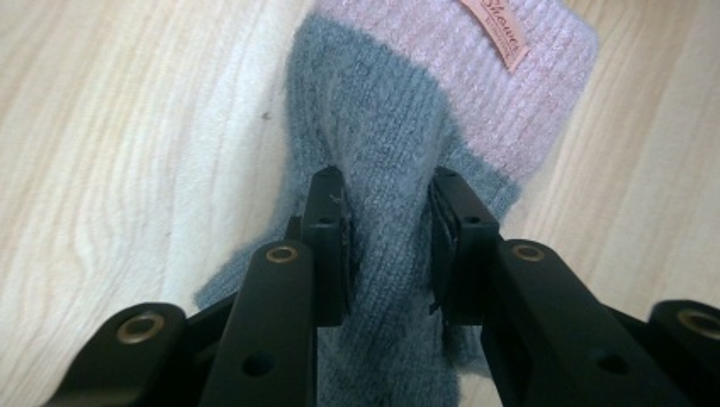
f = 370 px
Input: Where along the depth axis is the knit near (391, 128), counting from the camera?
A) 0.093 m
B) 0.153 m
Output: A
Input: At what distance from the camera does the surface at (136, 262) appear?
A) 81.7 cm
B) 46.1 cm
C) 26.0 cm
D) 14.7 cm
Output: D
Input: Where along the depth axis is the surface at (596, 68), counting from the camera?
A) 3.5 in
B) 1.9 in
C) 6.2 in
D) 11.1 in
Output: C
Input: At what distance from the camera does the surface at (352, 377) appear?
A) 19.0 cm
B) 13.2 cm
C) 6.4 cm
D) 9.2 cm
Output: D
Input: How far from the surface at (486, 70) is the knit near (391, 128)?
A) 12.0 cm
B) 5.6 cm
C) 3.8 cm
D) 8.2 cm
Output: C
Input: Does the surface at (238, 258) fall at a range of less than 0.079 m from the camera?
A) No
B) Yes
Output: A
